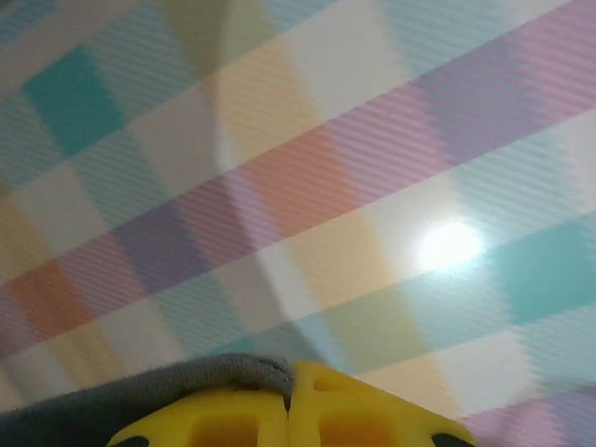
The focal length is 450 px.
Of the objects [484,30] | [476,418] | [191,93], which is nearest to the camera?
[484,30]

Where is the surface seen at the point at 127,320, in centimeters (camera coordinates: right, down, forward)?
(-20.2, 11.5, 52.9)

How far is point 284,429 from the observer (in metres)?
0.07

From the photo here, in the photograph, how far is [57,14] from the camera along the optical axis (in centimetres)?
42.3

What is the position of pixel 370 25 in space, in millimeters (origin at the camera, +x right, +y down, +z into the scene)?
(62, -169, 382)

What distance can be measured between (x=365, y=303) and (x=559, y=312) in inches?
7.31

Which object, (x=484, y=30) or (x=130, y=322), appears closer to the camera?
(x=484, y=30)

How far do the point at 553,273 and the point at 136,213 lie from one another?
42.1 cm

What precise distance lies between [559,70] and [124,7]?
38.8 cm

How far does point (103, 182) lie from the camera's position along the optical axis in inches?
18.70

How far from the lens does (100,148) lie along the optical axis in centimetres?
46.3

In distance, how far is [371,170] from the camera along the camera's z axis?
16.68 inches

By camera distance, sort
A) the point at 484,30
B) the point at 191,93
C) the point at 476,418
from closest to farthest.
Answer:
1. the point at 484,30
2. the point at 191,93
3. the point at 476,418

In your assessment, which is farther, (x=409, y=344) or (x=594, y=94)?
(x=409, y=344)

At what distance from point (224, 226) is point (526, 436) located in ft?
1.29

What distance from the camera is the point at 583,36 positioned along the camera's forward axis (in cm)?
36.0

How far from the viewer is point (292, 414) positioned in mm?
69

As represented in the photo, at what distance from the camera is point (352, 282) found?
0.47 m

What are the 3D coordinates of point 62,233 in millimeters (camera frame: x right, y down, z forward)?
(-269, 11, 505)

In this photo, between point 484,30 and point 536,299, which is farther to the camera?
point 536,299

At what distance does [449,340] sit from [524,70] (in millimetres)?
267

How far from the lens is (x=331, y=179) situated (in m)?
0.43

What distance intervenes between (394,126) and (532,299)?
0.705ft
